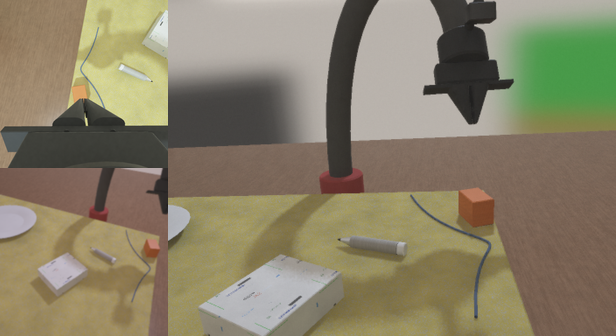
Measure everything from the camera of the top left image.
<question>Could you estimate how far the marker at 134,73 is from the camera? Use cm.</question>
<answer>I'd say 28.7 centimetres.</answer>
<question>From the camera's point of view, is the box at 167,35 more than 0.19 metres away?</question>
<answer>Yes</answer>
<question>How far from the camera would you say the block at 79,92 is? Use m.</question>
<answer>0.241 metres, roughly.</answer>
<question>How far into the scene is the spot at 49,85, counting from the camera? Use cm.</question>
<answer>About 116.5 centimetres.</answer>
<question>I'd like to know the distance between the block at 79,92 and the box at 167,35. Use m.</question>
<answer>0.299 metres or so.</answer>
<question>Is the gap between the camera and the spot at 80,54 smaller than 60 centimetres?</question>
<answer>Yes</answer>
